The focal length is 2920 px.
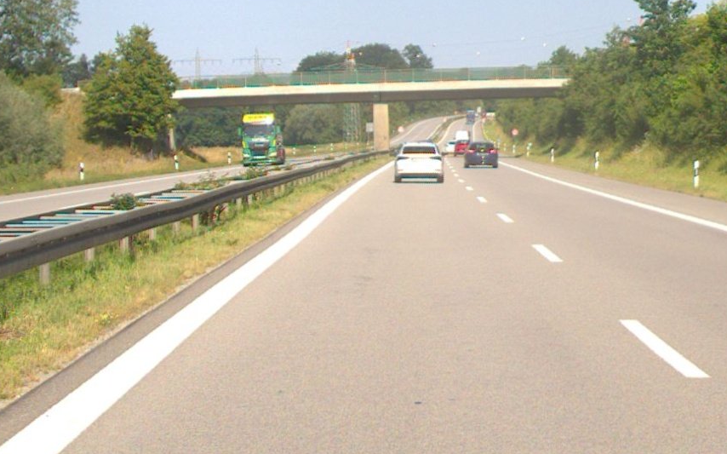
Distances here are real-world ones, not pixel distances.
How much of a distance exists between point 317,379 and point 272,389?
2.75 ft

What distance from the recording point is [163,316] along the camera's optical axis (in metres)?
24.4

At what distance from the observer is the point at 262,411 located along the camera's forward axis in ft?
53.0

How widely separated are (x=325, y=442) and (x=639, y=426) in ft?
6.01

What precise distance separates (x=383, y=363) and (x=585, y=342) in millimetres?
2414

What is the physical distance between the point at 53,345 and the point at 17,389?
3294 mm

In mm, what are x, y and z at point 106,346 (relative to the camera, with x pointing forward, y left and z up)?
(20878, 1827, -844)

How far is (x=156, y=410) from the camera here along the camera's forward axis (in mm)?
16070

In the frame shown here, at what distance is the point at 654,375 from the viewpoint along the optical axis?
1861cm

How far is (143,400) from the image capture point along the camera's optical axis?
1669 cm

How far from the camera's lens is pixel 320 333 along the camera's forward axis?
22382mm

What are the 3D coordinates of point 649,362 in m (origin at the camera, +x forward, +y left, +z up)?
(19.50, -1.91, -0.90)

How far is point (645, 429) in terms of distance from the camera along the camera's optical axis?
49.6ft

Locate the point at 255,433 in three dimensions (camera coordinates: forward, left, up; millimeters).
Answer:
(14928, 548, -1049)

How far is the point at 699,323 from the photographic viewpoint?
77.8ft

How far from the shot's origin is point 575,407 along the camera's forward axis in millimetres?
16448
